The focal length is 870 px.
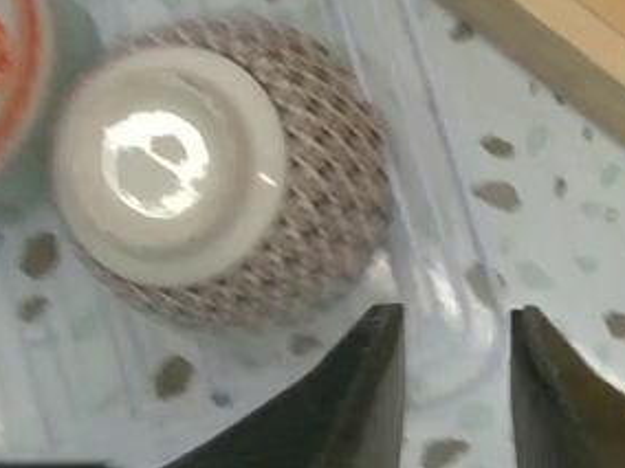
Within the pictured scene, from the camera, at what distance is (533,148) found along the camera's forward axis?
0.360 m

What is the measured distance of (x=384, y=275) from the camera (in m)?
0.357

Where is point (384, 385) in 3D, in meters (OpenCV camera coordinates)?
(0.010, 0.020, 0.116)

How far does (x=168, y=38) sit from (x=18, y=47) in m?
0.050

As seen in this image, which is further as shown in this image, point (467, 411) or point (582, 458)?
point (467, 411)

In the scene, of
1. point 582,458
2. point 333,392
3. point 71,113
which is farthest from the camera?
point 71,113

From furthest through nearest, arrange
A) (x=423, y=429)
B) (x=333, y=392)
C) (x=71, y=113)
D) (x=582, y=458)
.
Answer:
1. (x=423, y=429)
2. (x=71, y=113)
3. (x=333, y=392)
4. (x=582, y=458)

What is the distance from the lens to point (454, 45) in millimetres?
365

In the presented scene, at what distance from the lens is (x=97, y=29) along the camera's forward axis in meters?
0.366

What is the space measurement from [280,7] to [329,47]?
26mm

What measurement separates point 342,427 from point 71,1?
28.5cm

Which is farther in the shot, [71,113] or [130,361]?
[130,361]

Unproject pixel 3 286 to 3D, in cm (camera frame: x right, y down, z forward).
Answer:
(-11.8, 2.0, 36.0)

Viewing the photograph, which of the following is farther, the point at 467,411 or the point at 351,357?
the point at 467,411

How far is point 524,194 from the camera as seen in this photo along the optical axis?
14.10 inches

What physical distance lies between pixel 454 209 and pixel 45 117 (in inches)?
6.25

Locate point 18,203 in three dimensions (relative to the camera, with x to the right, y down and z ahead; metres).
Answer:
(-0.111, -0.012, 0.355)

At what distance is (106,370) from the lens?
0.357 m

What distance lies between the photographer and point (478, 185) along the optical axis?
35.9 cm

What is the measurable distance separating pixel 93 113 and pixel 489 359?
18.2cm

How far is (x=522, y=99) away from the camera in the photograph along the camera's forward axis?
362 mm

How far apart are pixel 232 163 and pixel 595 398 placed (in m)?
0.177

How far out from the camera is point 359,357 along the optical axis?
11.6cm
